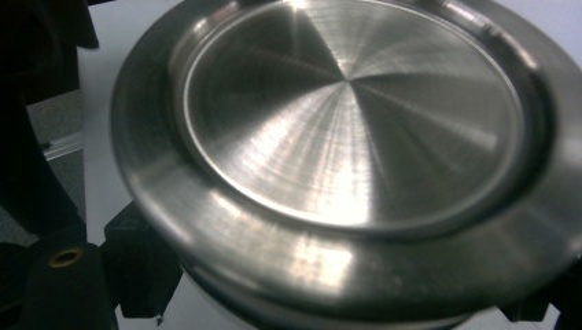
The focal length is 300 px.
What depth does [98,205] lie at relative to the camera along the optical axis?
20.0cm

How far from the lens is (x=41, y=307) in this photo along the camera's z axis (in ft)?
0.169

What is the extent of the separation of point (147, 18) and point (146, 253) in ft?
1.156

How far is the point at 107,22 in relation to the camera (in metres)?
0.332

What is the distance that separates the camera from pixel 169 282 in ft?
0.246

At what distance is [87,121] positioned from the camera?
0.248 meters

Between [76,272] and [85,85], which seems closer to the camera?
[76,272]

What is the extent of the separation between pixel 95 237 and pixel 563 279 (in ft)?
0.731

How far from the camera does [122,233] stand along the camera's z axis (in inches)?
2.62

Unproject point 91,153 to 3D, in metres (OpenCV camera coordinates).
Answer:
(-0.153, -0.009, 0.227)

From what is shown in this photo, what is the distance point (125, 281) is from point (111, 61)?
29.4 cm

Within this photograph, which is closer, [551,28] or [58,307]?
[58,307]

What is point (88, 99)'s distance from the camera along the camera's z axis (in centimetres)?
26.4

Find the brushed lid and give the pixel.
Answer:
(350, 117)

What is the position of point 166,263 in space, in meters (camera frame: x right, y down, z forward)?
(-0.031, 0.025, 0.075)

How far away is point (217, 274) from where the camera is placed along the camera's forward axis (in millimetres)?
60

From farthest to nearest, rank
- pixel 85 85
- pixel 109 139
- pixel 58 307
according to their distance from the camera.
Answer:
pixel 85 85 → pixel 109 139 → pixel 58 307
